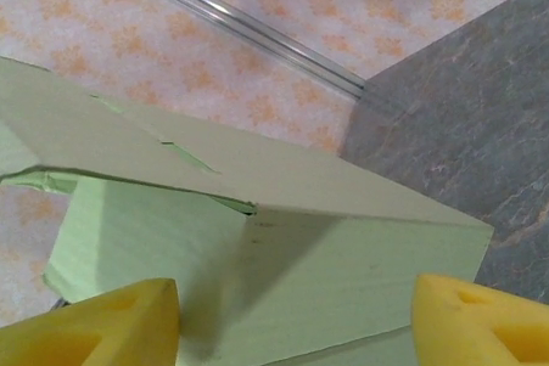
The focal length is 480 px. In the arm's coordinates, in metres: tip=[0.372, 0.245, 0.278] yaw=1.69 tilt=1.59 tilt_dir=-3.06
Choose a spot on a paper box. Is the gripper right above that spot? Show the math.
Paper box: pixel (293, 252)
Spot straight below the gripper: (294, 296)
Offset right in the picture ≈ 0.001 m
Offset up in the picture ≈ 0.010 m
Picture right, in the arm's axes = (cos(yaw), sin(yaw)) = (cos(1.69), sin(1.69)) = (-0.119, 0.993)
Picture up, in the arm's axes = (-sin(yaw), cos(yaw)) = (-0.993, -0.119)
Move = offset right × picture right + offset up × picture up = 0.001 × (-0.119, 0.993) + 0.010 × (-0.993, -0.119) = (-0.010, 0.000) m
Target = tip + move = (0.372, 0.245) + (-0.010, 0.000) = (0.362, 0.245) m
Distance to move = √((-0.010)² + 0.000²) = 0.010 m
Lined up (within 0.02 m)? 0.010 < 0.02, so yes
